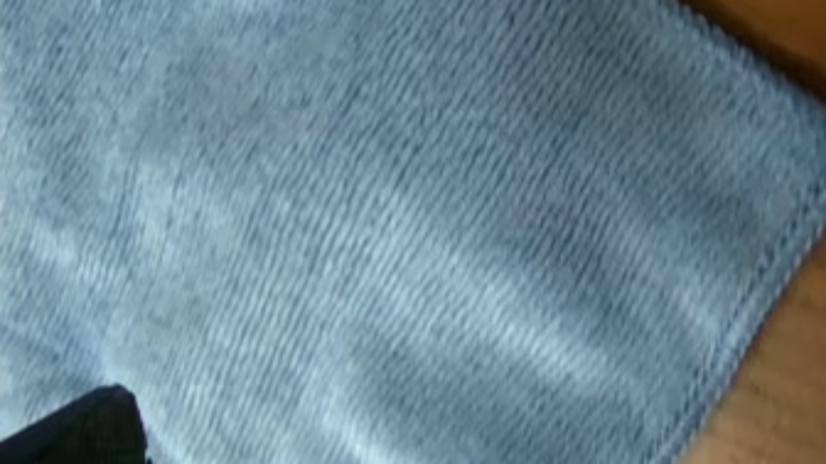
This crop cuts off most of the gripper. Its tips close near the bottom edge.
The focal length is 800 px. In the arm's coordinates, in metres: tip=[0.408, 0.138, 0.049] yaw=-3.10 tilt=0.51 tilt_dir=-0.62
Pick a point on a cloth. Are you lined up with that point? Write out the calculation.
Cloth: at (414, 197)
Going straight down, the gripper lands at: (615, 315)
Offset right in the picture ≈ -0.037 m
Offset up in the picture ≈ 0.021 m
Picture right, in the arm's axes = (cos(yaw), sin(yaw)) = (cos(-3.10), sin(-3.10)) = (-0.999, -0.042)
Picture up, in the arm's axes = (-sin(yaw), cos(yaw)) = (0.042, -0.999)
Move = offset right × picture right + offset up × picture up = -0.037 × (-0.999, -0.042) + 0.021 × (0.042, -0.999) = (0.038, -0.019) m
Target = tip + move = (0.408, 0.138) + (0.038, -0.019) = (0.446, 0.119) m
Length of the move = √(0.038² + (-0.019)²) = 0.042 m
Lined up (within 0.02 m)? 0.042 ≥ 0.02, so no
